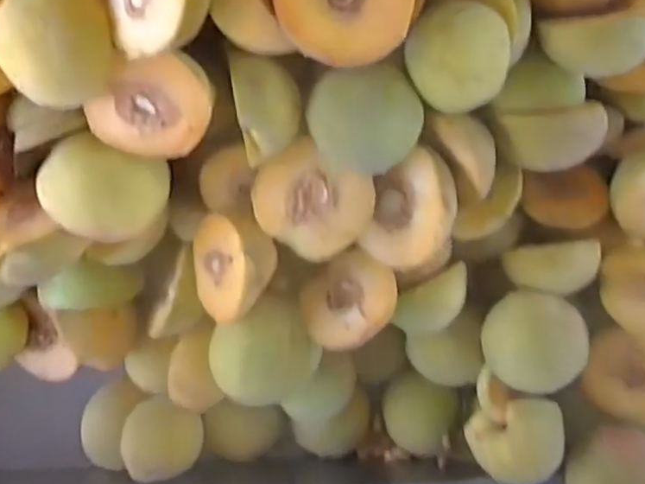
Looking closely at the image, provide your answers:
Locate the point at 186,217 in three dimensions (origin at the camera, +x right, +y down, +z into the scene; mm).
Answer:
(-78, -15, 384)

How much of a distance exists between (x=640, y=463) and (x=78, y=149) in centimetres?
36.2

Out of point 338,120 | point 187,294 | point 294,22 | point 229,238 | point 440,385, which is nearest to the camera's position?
point 294,22

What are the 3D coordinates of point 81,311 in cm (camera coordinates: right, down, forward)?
(-14.0, 3.9, 39.7)

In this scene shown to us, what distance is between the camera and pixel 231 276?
35.6 centimetres

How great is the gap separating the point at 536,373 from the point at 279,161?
0.183 meters

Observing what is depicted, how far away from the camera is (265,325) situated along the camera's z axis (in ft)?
1.222

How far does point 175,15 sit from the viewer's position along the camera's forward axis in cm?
26.3

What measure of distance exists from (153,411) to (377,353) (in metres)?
0.143

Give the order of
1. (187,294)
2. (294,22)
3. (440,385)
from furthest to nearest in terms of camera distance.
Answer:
(440,385), (187,294), (294,22)

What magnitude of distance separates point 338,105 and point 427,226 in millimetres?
79

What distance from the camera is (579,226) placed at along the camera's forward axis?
388 millimetres

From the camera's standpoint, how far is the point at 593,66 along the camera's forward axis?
1.007 feet

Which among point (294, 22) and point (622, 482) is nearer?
point (294, 22)

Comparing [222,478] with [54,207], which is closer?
[54,207]

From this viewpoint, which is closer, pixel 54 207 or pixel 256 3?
pixel 256 3

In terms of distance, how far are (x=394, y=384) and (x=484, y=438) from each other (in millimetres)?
72

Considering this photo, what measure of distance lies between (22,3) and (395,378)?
12.33 inches

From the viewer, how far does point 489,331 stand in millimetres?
390

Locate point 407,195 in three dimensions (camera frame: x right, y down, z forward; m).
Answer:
(0.045, -0.025, 0.344)

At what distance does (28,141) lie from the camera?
33.1cm

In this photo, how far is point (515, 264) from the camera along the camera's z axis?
388 mm

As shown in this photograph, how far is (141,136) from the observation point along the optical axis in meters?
0.323
